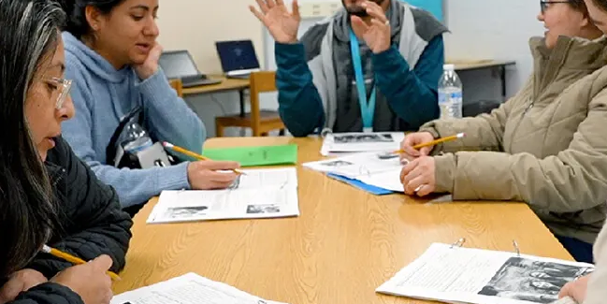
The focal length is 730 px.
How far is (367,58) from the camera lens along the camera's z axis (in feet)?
9.17

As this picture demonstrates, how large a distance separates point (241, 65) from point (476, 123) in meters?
3.01

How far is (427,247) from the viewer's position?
1.47 meters

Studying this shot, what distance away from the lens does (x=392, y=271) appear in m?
1.34

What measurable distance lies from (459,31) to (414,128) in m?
3.73

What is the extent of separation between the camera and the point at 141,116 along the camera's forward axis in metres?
2.45

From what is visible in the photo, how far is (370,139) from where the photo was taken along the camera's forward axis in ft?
8.32

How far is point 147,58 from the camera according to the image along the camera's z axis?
237 cm

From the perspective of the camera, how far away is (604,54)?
5.91 ft

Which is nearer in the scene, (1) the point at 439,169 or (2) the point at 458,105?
(1) the point at 439,169

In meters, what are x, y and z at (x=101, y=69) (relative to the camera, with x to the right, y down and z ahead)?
(-0.60, -0.25, 2.22)

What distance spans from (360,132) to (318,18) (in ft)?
9.27

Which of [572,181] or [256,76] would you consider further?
[256,76]

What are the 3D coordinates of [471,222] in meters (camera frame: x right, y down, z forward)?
(0.38, 0.16, 1.61)

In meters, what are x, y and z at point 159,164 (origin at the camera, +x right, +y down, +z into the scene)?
(-0.43, 0.03, 2.21)

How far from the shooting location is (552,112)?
1845 millimetres

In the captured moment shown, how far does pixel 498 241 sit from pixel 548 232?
0.40ft

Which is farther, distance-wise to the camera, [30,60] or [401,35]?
[401,35]

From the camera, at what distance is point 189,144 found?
2.48m

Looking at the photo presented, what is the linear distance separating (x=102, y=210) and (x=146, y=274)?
180 mm

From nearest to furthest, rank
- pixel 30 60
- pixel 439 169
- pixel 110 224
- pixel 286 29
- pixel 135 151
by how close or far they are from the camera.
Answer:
1. pixel 30 60
2. pixel 110 224
3. pixel 439 169
4. pixel 135 151
5. pixel 286 29

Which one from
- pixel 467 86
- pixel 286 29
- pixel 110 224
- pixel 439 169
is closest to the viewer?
pixel 110 224

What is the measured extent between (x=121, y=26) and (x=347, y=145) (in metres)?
0.82
